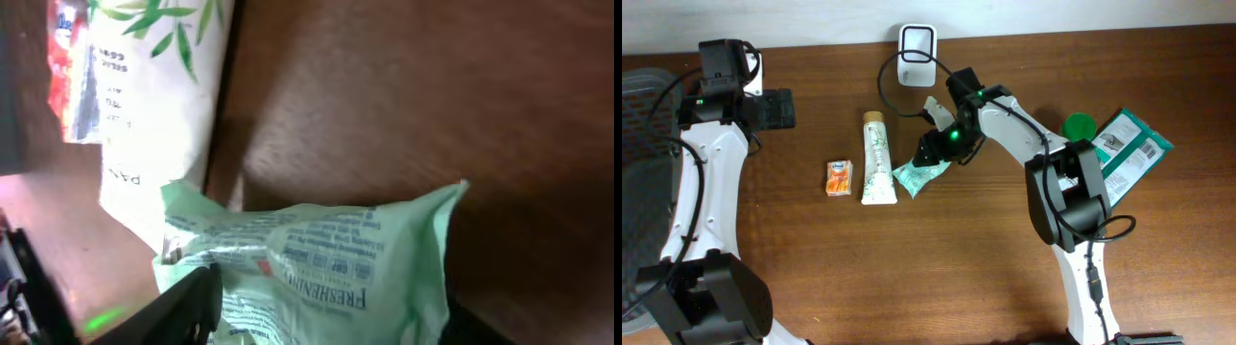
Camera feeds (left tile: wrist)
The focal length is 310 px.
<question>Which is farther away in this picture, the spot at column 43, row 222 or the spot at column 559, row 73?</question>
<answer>spot at column 43, row 222</answer>
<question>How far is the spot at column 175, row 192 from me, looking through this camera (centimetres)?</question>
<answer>12.0</answer>
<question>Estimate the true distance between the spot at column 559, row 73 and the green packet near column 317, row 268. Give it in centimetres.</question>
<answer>7.3</answer>
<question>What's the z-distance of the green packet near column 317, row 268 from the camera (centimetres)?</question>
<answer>8.0</answer>
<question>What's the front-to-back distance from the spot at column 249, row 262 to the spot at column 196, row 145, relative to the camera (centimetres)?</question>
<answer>4.0</answer>
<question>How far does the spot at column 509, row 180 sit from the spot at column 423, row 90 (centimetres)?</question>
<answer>3.3</answer>
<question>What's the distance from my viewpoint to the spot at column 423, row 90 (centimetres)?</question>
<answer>8.9</answer>
